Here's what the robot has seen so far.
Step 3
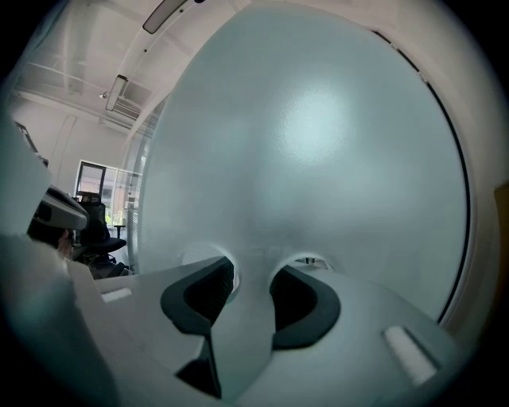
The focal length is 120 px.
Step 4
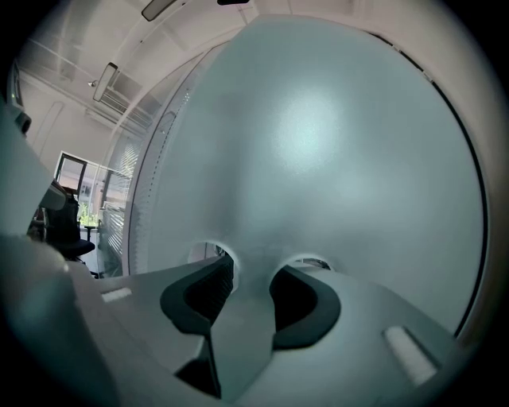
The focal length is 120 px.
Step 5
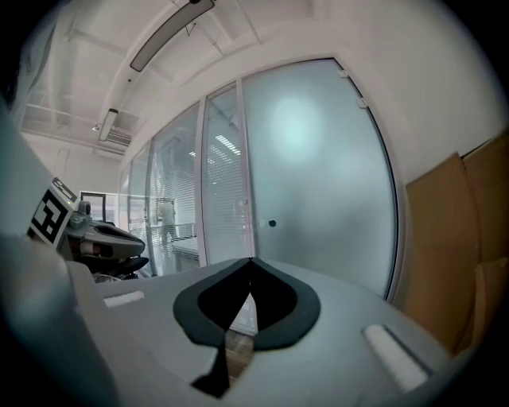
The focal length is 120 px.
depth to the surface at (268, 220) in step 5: 27.6 inches
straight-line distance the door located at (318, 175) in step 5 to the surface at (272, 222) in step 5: 14.5 inches
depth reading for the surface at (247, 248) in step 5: 28.7 inches
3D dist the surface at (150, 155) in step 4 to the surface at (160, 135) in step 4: 3.4 inches
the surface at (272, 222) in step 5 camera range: 27.2 inches
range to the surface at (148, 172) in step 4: 13.4 inches
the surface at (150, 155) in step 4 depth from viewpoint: 14.2 inches
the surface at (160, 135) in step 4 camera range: 14.3 inches
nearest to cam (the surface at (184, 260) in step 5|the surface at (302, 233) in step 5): the surface at (302, 233) in step 5
